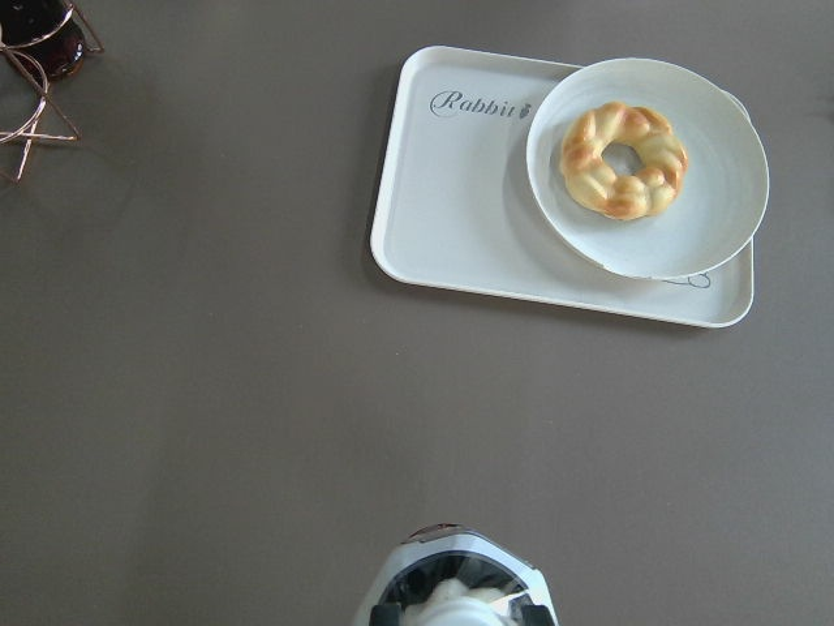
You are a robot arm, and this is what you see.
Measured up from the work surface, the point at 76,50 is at 1.8 cm.
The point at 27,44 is 5.1 cm above the work surface.
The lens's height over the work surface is 45.3 cm.
